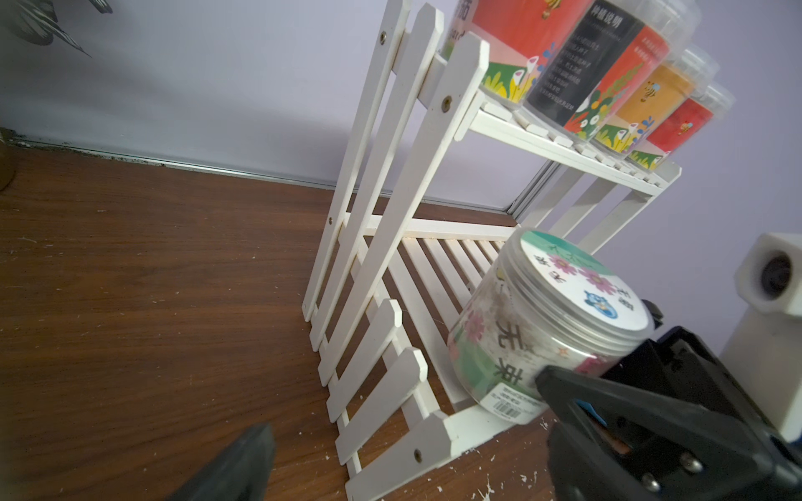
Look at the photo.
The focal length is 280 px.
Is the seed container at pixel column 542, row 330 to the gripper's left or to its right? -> With the gripper as reference, the seed container at pixel column 542, row 330 sits to the right.
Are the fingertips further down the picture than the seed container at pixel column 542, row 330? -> Yes.
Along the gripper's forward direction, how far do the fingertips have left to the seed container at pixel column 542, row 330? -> The forward offset of the seed container at pixel column 542, row 330 from the gripper's fingertips along the approach axis is 5.2 cm.
